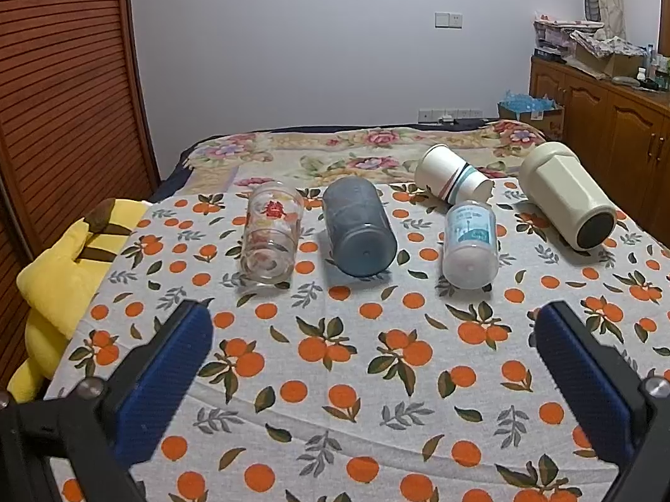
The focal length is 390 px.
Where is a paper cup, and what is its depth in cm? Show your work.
Pixel: (443, 173)
Endpoints: (440, 197), (467, 162)
Apparent span = √((467 − 440)² + (197 − 162)²) = 44 px
True span ≈ 5.8 cm
Distance = focal length × true span / apparent span = 390 × 5.8 / 44 = 51.4 cm
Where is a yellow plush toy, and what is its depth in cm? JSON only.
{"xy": [60, 281], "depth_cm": 42.9}
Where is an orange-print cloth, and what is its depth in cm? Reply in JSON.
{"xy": [355, 424], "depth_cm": 23.9}
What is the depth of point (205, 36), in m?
1.958
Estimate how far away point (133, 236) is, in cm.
42.5
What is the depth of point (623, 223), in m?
0.465
